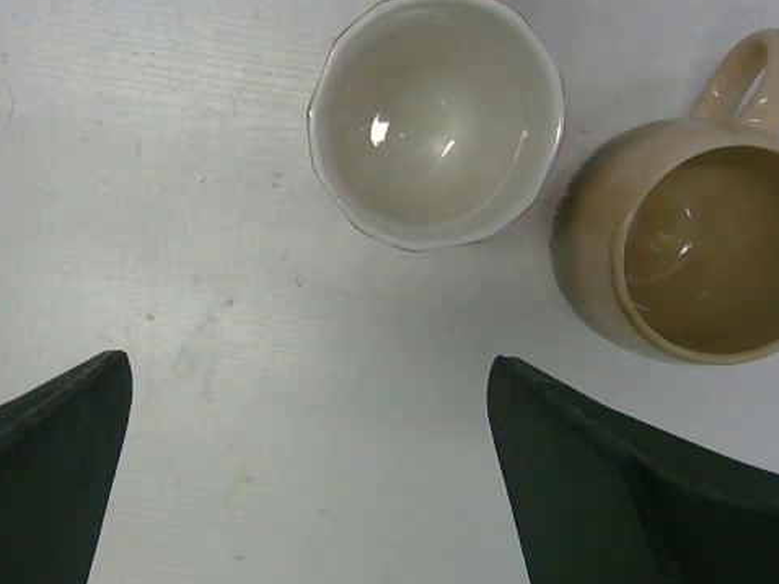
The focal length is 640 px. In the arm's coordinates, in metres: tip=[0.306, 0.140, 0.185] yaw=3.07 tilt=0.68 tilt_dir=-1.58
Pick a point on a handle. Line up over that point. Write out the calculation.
Handle: at (774, 54)
Spot straight below the gripper: (332, 254)
Gap right in the image ≈ 0.167 m
Gap up in the image ≈ 0.087 m
Image right, in the arm's axes = (cos(yaw), sin(yaw)) = (cos(3.07), sin(3.07)) = (-0.997, 0.072)
Image up, in the arm's axes = (-sin(yaw), cos(yaw)) = (-0.072, -0.997)
Move = gap right × image right + gap up × image up = 0.167 × (-0.997, 0.072) + 0.087 × (-0.072, -0.997) = (-0.173, -0.075) m
New position = tip + move = (0.306, 0.140) + (-0.173, -0.075) = (0.133, 0.065) m
Length of the move = √((-0.173)² + (-0.075)²) = 0.189 m
Lined up before moving (within 0.02 m)? 0.189 ≥ 0.02, so no
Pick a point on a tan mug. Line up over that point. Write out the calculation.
Tan mug: at (699, 253)
Spot straight below the gripper: (332, 254)
Gap right in the image ≈ 0.176 m
Gap up in the image ≈ 0.006 m
Image right, in the arm's axes = (cos(yaw), sin(yaw)) = (cos(3.07), sin(3.07)) = (-0.997, 0.072)
Image up, in the arm's axes = (-sin(yaw), cos(yaw)) = (-0.072, -0.997)
Move = gap right × image right + gap up × image up = 0.176 × (-0.997, 0.072) + 0.006 × (-0.072, -0.997) = (-0.176, 0.007) m
New position = tip + move = (0.306, 0.140) + (-0.176, 0.007) = (0.130, 0.147) m
Length of the move = √((-0.176)² + 0.007²) = 0.176 m
Lined up before moving (within 0.02 m)? 0.176 ≥ 0.02, so no
